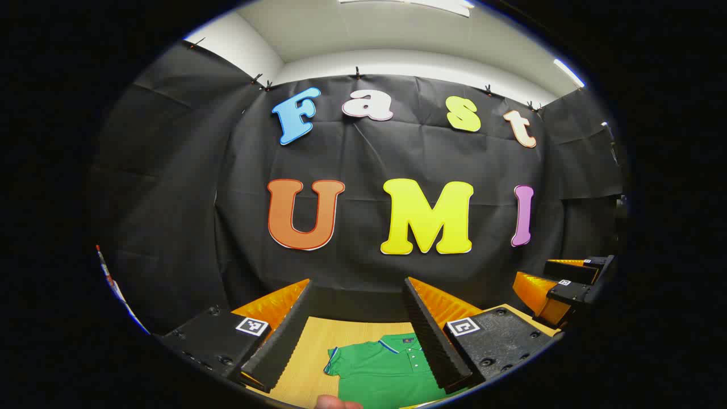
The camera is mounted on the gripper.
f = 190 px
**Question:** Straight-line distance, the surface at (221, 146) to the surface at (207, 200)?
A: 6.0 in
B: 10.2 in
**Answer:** B

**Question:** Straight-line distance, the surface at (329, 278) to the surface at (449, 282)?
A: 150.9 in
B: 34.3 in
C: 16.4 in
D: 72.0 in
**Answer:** C

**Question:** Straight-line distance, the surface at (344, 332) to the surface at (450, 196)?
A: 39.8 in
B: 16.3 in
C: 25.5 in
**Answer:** C

